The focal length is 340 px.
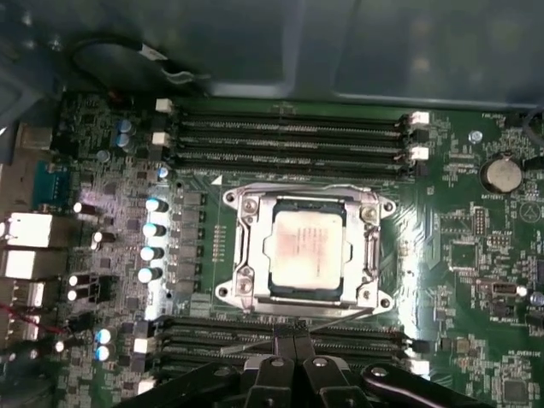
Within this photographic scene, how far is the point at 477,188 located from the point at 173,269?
0.616ft

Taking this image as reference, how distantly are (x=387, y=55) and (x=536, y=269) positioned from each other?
152mm

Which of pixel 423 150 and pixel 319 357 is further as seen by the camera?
pixel 423 150

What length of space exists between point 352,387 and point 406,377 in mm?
24

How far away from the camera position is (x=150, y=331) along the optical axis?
0.181 m

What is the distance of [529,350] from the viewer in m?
0.191

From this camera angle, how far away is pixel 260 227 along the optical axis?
0.196 m

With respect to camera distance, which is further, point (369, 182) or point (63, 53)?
point (369, 182)

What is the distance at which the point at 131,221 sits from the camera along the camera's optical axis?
20.4cm

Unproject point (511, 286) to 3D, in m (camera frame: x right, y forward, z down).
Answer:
(0.131, 0.184, 0.045)

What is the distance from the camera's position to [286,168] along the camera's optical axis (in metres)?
0.203

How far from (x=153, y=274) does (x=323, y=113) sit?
140 mm

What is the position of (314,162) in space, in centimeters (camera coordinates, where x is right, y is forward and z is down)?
(2.6, 20.6, -2.5)

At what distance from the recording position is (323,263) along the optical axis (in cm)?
19.1

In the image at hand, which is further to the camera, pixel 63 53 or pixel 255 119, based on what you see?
pixel 255 119

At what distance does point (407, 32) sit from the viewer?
0.470ft

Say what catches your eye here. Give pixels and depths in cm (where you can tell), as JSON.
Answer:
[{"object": "thin wire lever", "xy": [335, 322]}, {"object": "cpu cover", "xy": [306, 197], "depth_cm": 20.0}, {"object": "green motherboard", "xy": [478, 280], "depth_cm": 19.6}]

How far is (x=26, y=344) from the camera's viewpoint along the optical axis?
18.8 centimetres
